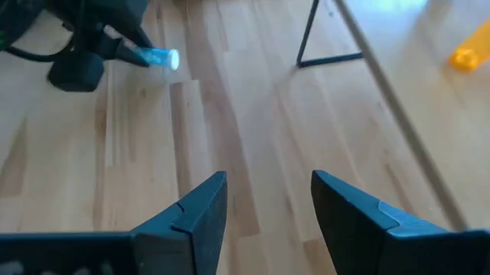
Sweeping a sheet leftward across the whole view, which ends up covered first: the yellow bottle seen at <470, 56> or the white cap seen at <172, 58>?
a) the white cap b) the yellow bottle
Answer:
b
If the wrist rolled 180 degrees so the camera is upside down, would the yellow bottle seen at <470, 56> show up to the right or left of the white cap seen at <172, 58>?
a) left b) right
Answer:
a
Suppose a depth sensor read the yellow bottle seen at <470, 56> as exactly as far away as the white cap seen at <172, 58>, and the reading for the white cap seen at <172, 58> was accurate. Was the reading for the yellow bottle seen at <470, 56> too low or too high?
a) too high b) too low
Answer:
a
